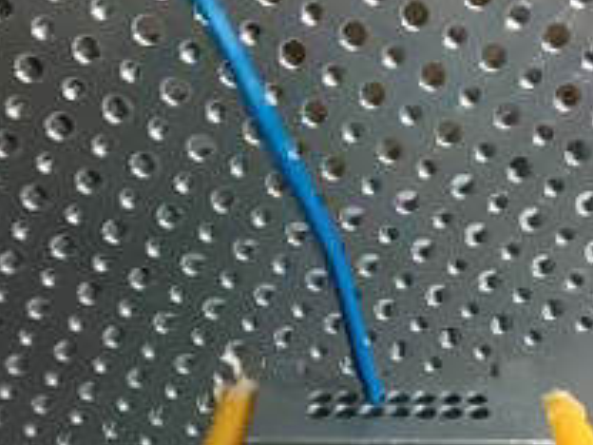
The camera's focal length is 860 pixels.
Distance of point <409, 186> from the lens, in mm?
294 millimetres.

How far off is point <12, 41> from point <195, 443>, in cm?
17 centimetres.

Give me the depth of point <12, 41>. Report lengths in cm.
28 centimetres.

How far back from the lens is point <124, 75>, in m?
0.29 metres.

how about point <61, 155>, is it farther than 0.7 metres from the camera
No.

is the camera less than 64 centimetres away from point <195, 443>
Yes.

